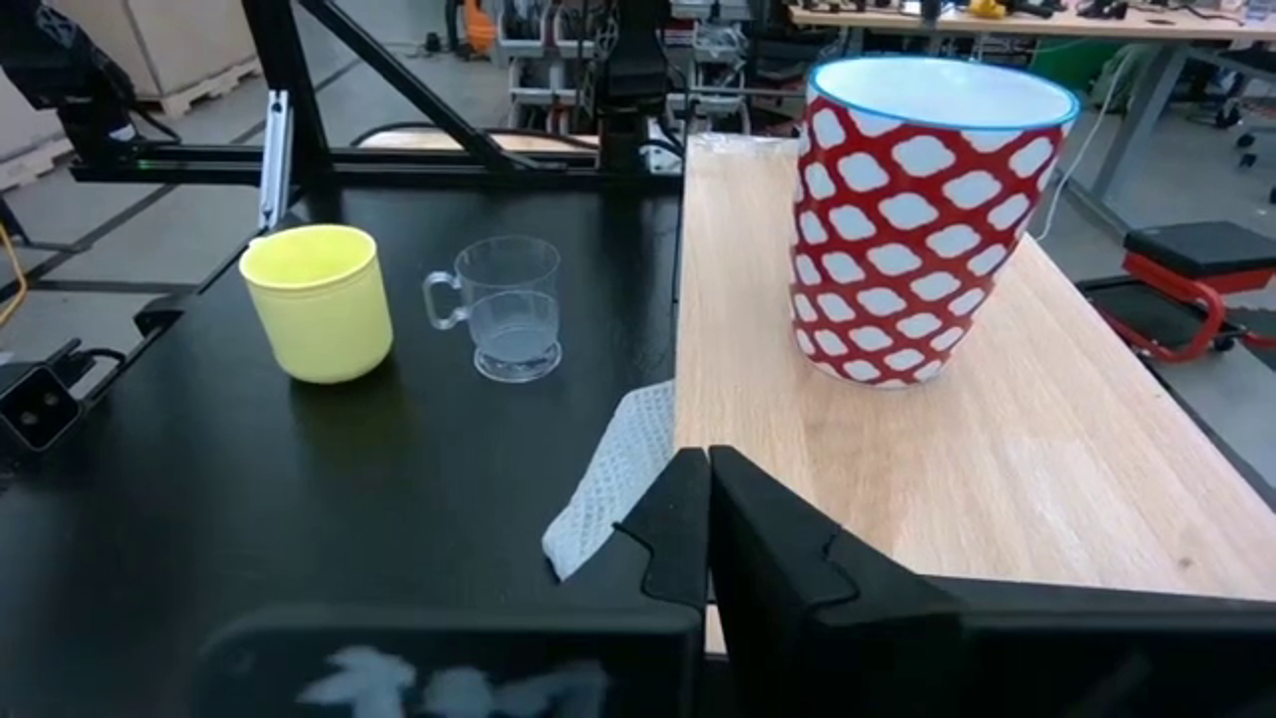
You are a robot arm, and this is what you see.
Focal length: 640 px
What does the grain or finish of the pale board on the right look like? Light wood grain
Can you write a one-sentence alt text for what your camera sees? A robot gripper faces a black surface and a light wooden board holding several cups and containers in a cluttered workshop.
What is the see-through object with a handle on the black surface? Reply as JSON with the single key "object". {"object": "clear mug"}
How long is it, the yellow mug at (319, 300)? 11.7 centimeters
